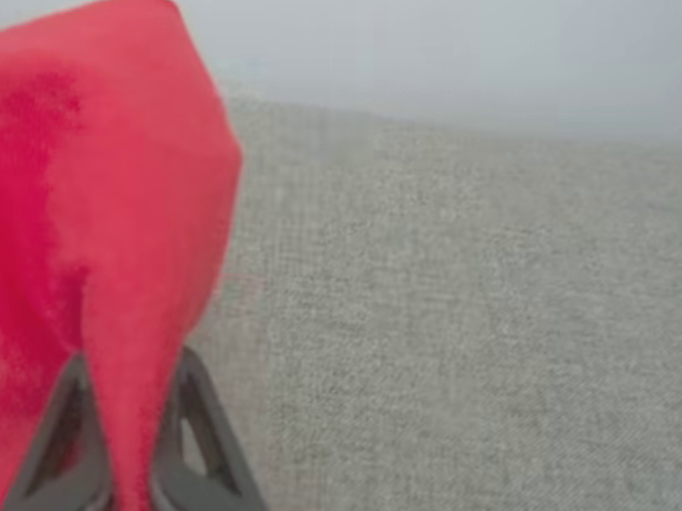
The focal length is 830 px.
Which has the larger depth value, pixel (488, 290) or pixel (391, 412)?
pixel (488, 290)
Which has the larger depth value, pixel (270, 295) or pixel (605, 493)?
pixel (270, 295)
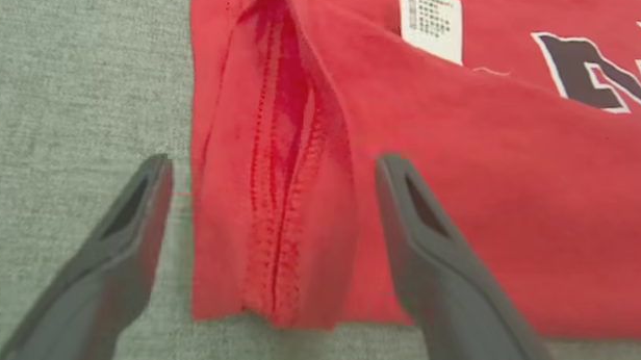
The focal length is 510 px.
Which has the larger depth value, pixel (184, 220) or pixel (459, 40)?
pixel (459, 40)
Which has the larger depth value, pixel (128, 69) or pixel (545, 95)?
pixel (545, 95)
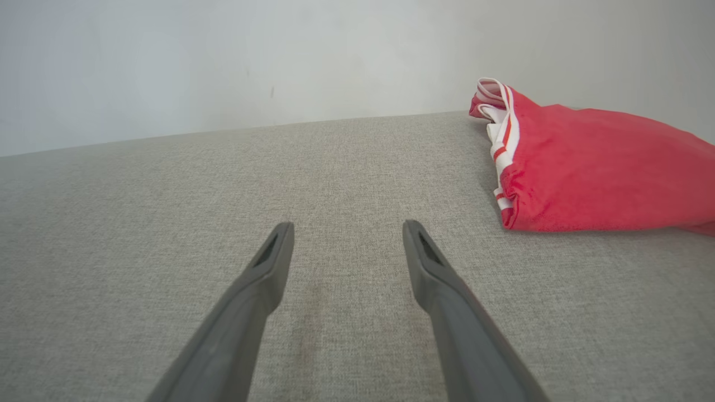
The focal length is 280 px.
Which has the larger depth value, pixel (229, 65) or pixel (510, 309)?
pixel (229, 65)
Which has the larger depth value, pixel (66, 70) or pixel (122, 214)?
pixel (66, 70)
